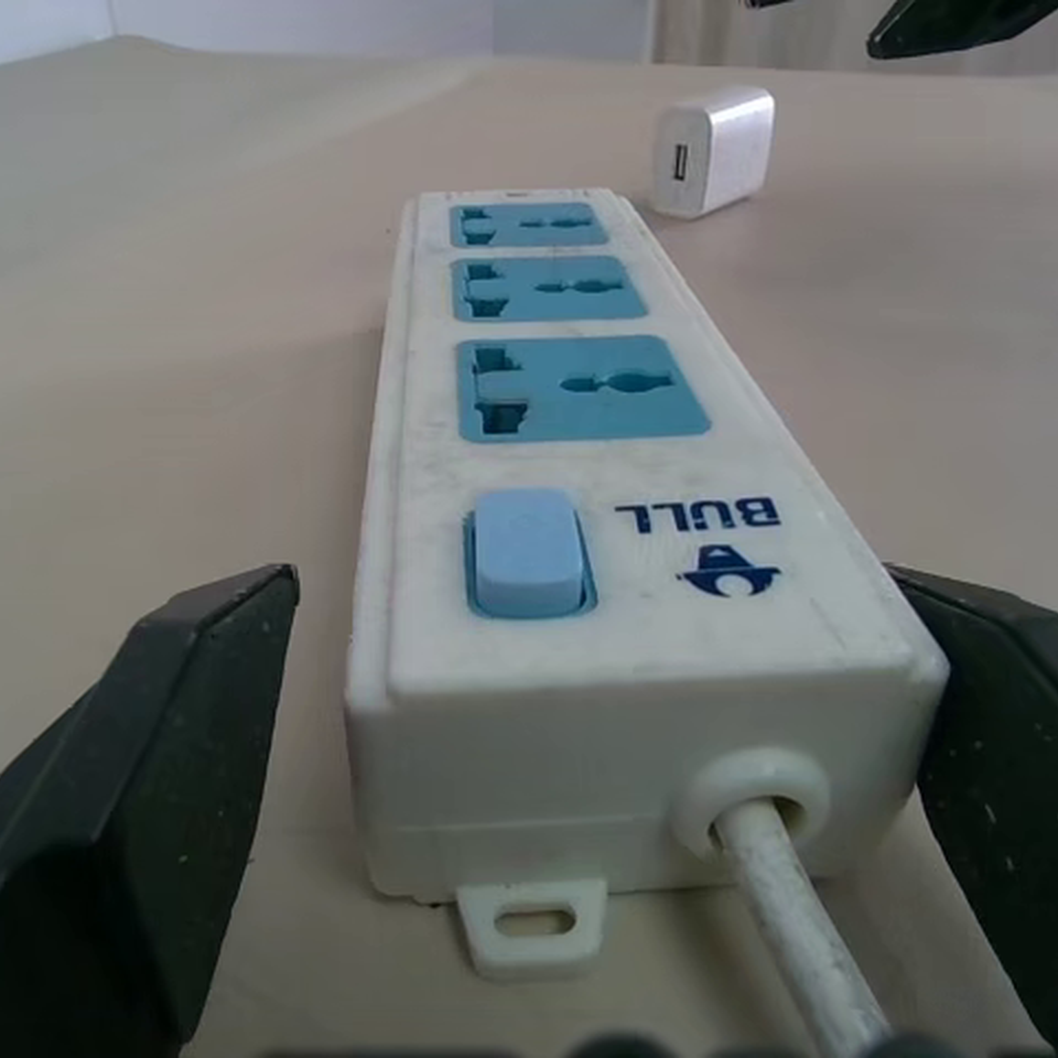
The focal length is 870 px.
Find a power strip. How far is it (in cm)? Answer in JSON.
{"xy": [618, 642], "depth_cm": 7.9}
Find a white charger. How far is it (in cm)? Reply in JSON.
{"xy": [713, 153], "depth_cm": 27.9}
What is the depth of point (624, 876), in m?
0.092
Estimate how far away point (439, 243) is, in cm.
17.6
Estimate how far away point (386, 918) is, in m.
0.095
